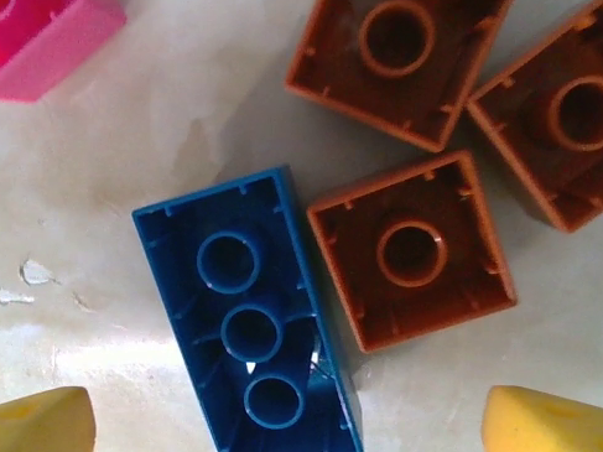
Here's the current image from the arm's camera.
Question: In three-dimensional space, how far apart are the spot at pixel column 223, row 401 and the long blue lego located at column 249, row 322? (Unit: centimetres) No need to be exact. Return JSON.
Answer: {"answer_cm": 2}

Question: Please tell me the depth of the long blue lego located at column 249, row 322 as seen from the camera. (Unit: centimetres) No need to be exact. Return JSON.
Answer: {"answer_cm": 11}

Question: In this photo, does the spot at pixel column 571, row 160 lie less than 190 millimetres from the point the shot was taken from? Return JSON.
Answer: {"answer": true}

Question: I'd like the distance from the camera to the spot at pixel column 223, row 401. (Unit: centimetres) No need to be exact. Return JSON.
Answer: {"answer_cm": 11}

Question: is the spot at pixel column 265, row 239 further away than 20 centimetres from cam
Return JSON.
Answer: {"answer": false}

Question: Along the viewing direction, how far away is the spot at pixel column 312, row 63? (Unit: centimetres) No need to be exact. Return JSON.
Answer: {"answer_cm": 10}

